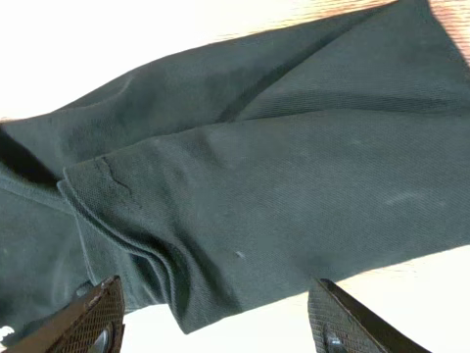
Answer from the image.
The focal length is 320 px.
The black fabric located at (266, 150) is located 10cm from the end effector's fingertips.
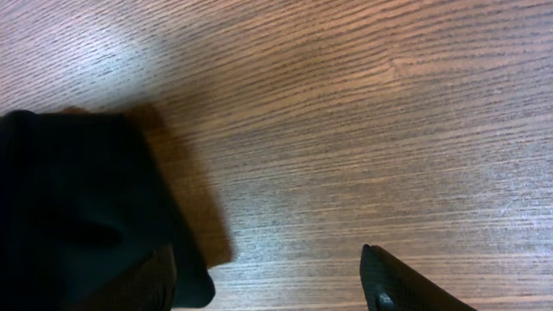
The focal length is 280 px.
The black fabric located at (89, 212) is located 11cm from the end effector's fingertips.
